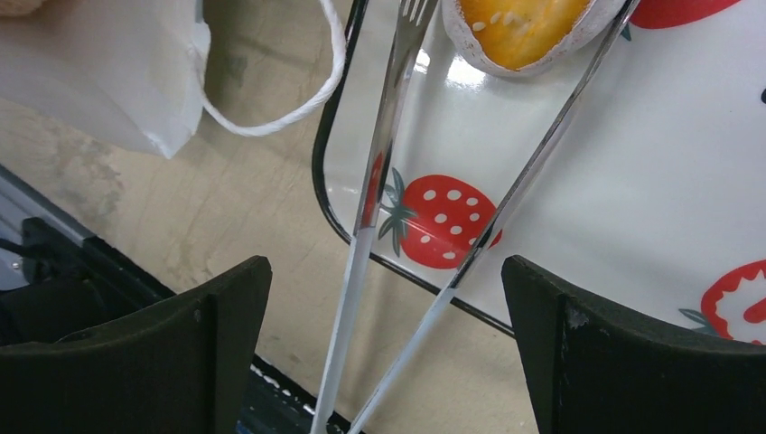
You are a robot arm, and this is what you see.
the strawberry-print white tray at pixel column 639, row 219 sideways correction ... right 104 mm
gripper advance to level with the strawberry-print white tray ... 18 mm
